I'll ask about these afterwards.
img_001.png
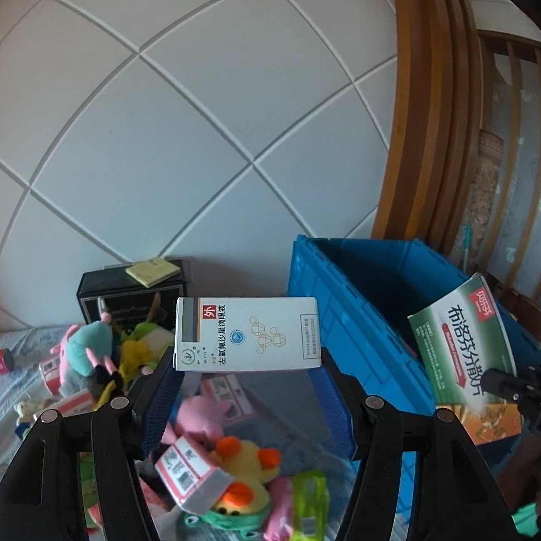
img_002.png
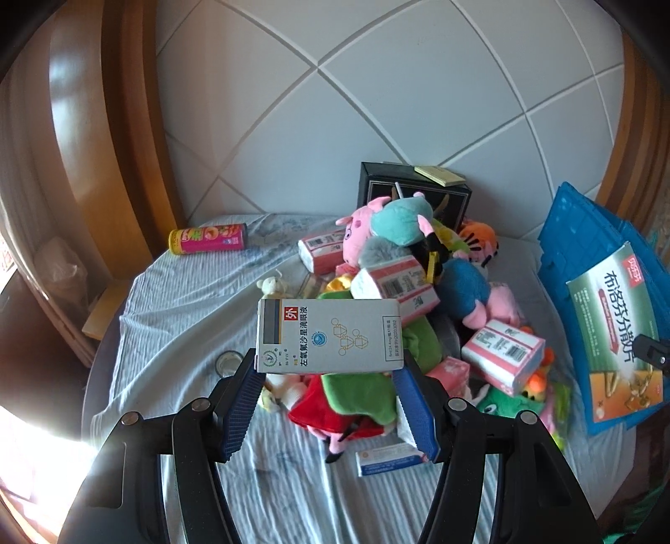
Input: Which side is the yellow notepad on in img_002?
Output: right
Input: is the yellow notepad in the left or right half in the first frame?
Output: left
